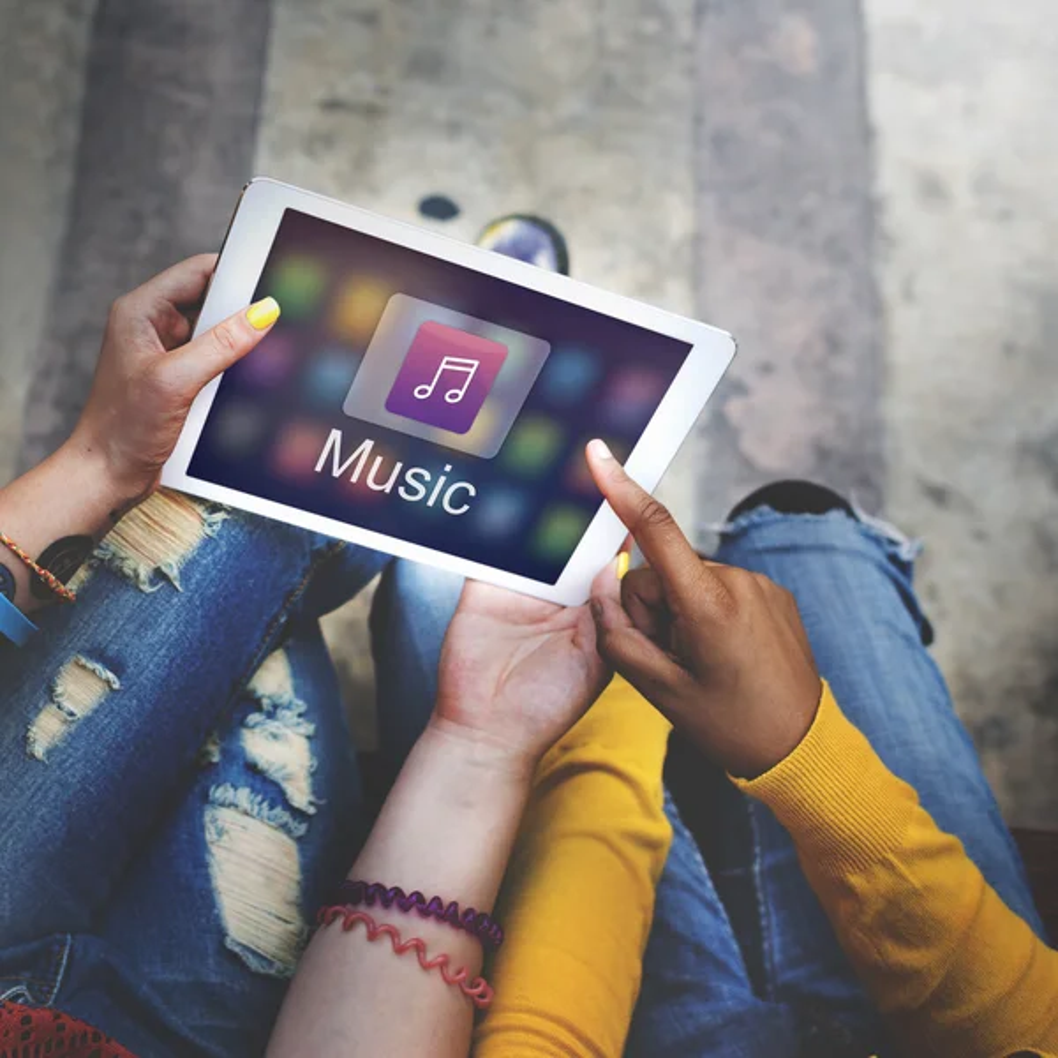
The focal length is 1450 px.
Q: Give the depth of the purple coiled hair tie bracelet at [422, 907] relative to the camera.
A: around 57.4 centimeters
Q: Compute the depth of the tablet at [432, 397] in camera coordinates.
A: around 61.0 centimeters
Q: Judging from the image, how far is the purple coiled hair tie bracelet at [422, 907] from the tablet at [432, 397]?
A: around 20.8 centimeters
